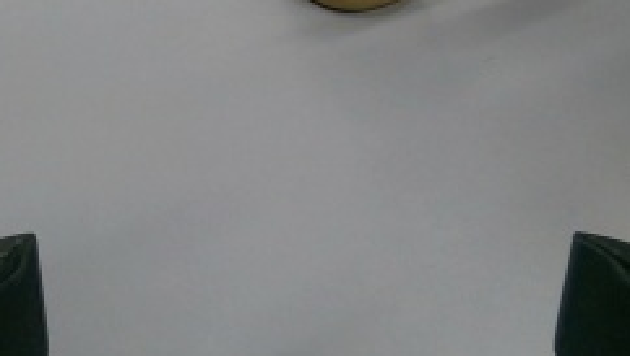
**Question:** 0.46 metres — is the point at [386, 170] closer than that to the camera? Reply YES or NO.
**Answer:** YES

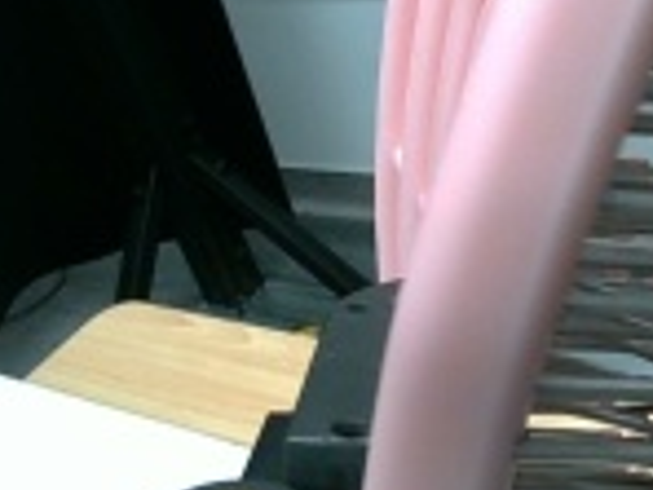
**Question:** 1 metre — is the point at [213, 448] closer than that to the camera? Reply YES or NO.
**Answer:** YES

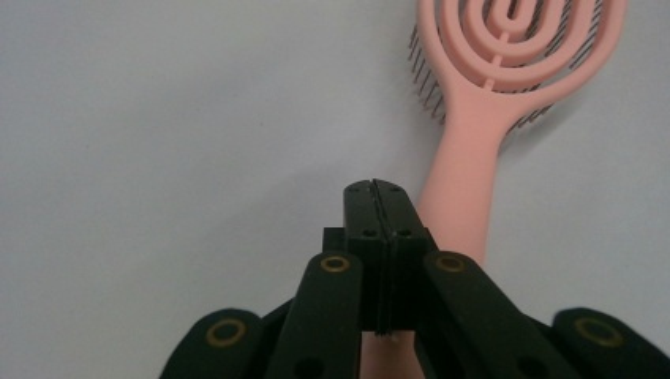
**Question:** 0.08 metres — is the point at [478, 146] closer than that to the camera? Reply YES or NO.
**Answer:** NO

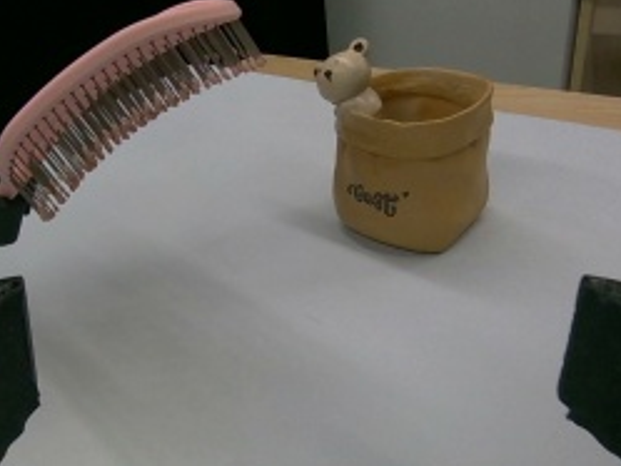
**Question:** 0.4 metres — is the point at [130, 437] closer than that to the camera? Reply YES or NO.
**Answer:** YES

